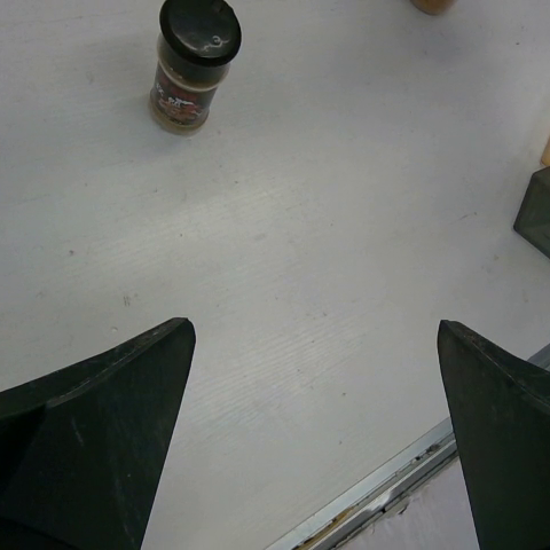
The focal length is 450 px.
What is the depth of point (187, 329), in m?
0.149
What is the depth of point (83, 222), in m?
0.291
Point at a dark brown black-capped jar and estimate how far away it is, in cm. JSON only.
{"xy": [198, 42], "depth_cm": 22.6}
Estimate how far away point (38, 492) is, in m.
0.073
